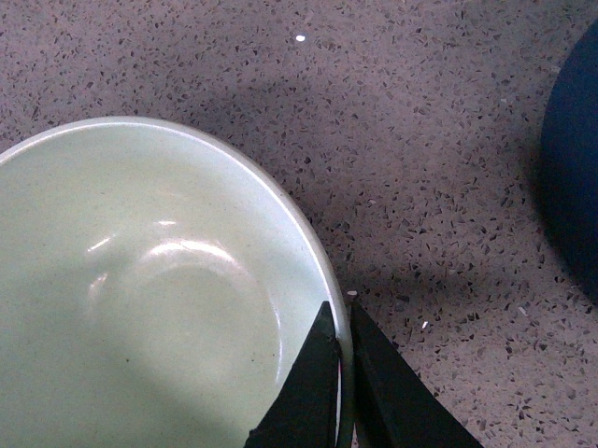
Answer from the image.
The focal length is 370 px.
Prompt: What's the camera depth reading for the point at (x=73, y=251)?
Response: 134 mm

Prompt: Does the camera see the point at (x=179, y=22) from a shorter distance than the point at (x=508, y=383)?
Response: No

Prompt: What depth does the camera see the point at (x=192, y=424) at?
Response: 134 mm

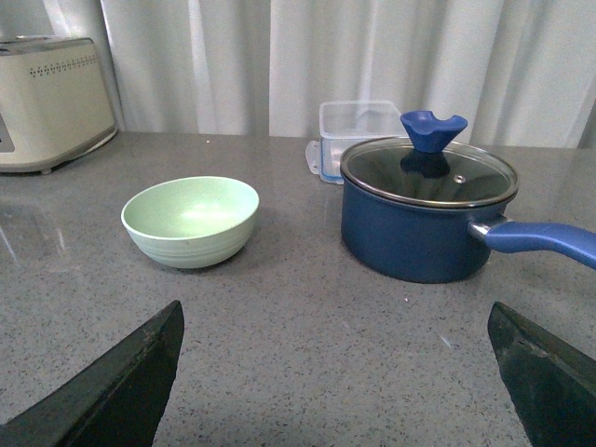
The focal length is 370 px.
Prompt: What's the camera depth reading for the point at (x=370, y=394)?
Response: 252 mm

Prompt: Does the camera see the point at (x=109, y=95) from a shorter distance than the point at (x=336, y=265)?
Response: No

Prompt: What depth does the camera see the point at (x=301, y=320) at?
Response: 311 mm

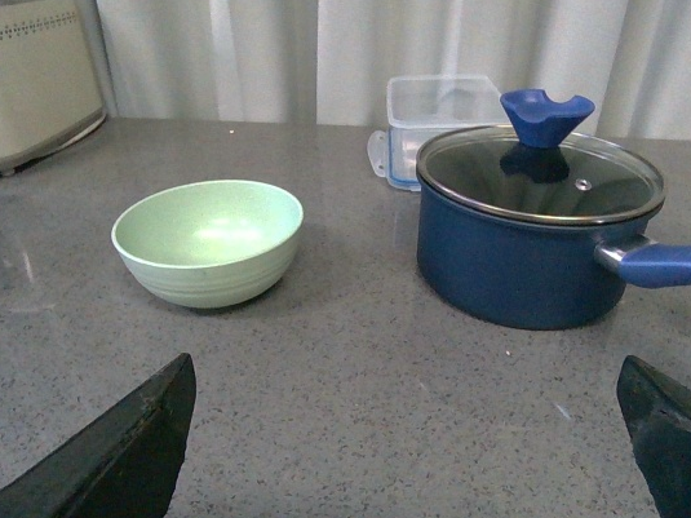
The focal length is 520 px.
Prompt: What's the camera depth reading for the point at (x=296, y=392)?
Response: 304 mm

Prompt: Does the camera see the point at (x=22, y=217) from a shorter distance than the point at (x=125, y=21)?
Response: Yes

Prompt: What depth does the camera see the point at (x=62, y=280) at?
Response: 409 mm

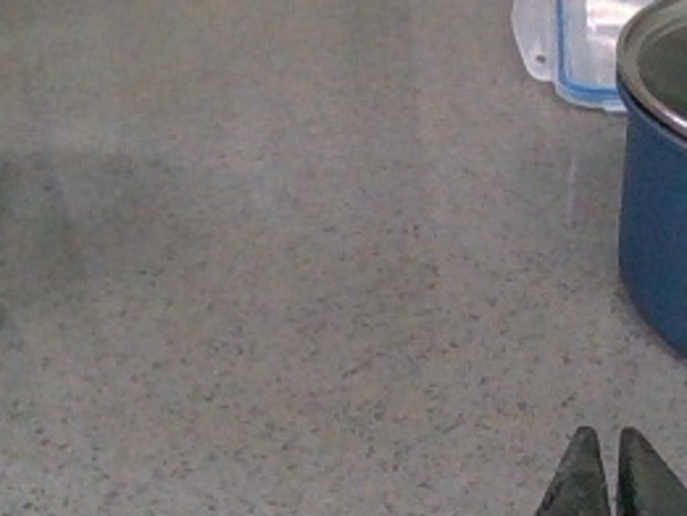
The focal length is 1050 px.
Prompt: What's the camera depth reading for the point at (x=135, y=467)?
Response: 329 mm

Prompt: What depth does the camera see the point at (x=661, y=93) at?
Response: 315 mm

